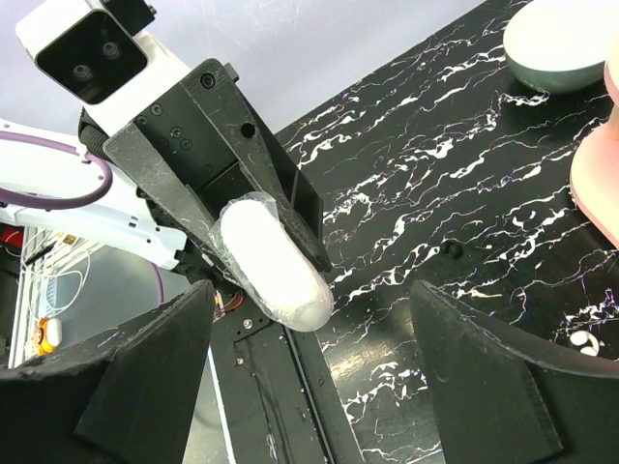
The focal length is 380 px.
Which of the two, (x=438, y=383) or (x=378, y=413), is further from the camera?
(x=378, y=413)

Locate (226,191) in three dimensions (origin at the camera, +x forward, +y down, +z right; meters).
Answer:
(0.218, -0.025, -0.050)

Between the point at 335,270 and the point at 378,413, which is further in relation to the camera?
the point at 335,270

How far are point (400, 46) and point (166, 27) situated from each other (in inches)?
16.19

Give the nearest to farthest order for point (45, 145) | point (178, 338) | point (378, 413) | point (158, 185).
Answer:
point (178, 338) → point (158, 185) → point (45, 145) → point (378, 413)

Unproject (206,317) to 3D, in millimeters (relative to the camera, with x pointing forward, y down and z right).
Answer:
(138, 30, -39)

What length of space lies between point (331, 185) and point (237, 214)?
0.477 meters

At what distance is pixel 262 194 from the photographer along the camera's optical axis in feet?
0.575

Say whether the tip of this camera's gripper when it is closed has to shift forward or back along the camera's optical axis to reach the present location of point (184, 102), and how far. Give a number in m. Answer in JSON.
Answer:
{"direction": "forward", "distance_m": 0.049}

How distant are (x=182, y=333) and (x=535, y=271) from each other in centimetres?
45.5

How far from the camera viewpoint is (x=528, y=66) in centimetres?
49.1

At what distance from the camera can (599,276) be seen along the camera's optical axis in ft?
1.381

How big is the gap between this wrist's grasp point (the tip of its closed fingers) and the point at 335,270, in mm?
413

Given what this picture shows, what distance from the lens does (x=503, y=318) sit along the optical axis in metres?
0.442

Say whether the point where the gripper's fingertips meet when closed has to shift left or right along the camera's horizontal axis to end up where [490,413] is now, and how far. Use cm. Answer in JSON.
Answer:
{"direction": "right", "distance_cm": 4.0}

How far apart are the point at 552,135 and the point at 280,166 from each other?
18.53 inches

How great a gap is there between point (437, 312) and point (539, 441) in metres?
0.050

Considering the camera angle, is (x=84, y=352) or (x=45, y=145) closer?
(x=84, y=352)

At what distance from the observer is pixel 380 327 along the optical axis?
1.627 ft

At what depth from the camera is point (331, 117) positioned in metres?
0.702

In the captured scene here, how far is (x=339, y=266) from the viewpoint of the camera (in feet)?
1.835

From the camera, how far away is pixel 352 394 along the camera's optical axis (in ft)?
1.553

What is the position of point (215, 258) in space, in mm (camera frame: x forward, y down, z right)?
(222, 13, -57)

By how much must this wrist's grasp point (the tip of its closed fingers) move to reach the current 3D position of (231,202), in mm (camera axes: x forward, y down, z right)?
(21, -34, -35)

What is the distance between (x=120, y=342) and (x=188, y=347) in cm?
3.5

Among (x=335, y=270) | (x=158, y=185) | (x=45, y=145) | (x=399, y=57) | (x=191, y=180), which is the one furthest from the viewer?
(x=399, y=57)

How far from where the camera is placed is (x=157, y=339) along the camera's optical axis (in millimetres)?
95
